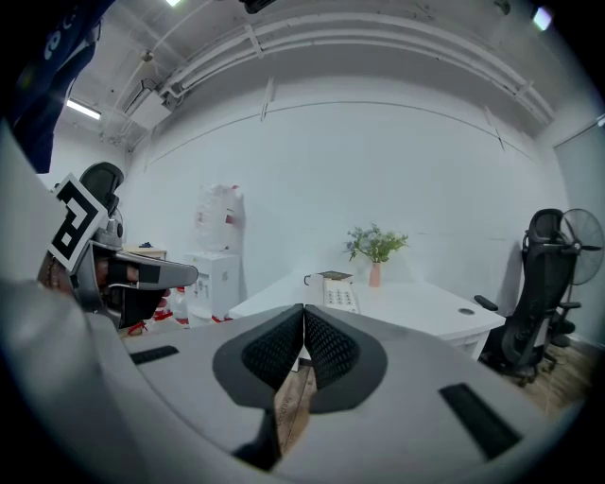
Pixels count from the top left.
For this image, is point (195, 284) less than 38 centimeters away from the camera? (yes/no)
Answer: no
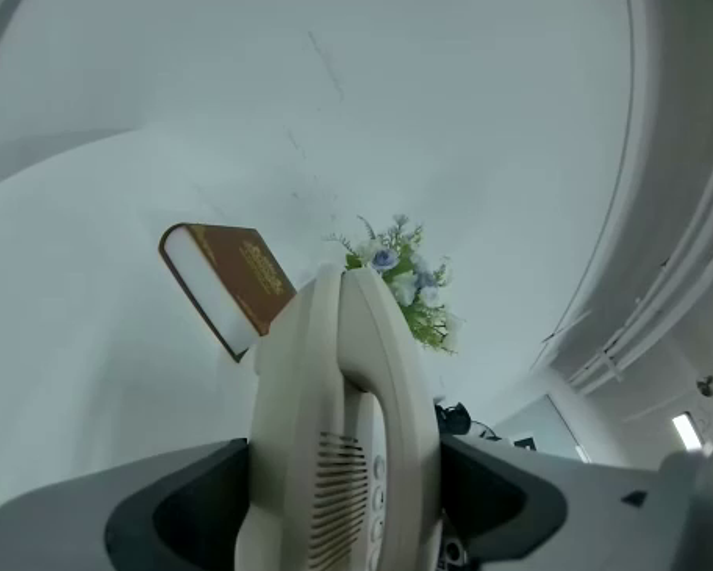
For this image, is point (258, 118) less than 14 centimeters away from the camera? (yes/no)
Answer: no
